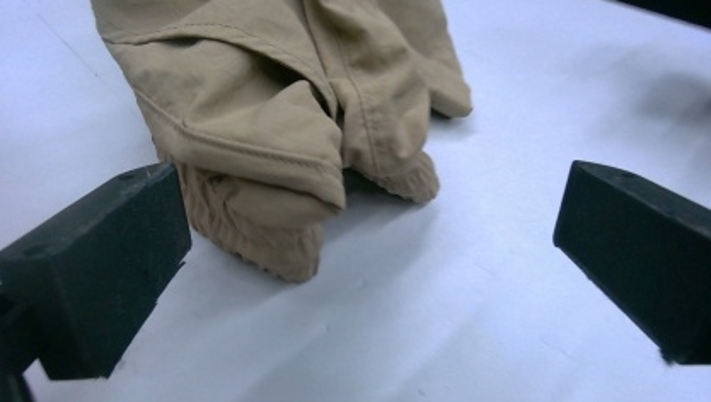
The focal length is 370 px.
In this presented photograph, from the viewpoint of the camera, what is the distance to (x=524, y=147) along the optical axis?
0.223 metres

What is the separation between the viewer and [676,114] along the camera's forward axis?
275 mm

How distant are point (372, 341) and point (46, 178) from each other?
0.516 ft

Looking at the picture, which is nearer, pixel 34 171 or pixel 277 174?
pixel 277 174

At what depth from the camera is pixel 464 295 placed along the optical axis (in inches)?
5.86

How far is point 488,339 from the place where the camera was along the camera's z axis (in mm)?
138

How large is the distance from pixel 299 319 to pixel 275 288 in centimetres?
1.6

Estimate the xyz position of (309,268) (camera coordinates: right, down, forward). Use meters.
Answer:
(-0.017, 0.025, 0.139)

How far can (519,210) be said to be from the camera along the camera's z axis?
7.31 inches

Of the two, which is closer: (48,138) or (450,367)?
(450,367)

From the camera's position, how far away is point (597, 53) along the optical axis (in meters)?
0.338

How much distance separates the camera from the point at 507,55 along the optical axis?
0.310m

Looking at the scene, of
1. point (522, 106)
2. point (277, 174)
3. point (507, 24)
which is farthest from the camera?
point (507, 24)

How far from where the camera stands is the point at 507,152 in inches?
8.55

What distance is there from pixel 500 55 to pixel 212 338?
0.982 ft

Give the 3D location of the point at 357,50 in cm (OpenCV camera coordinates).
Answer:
(0.1, -5.6, 13.7)

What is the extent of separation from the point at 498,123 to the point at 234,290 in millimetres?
188

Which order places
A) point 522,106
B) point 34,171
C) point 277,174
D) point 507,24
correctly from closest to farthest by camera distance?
point 277,174 → point 34,171 → point 522,106 → point 507,24

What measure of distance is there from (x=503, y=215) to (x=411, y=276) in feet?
0.206

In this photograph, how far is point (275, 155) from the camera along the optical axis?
0.355 feet

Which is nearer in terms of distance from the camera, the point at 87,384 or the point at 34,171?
the point at 87,384

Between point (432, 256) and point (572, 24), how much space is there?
363 millimetres

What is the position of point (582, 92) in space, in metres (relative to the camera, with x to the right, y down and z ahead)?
(0.173, -0.083, 0.281)
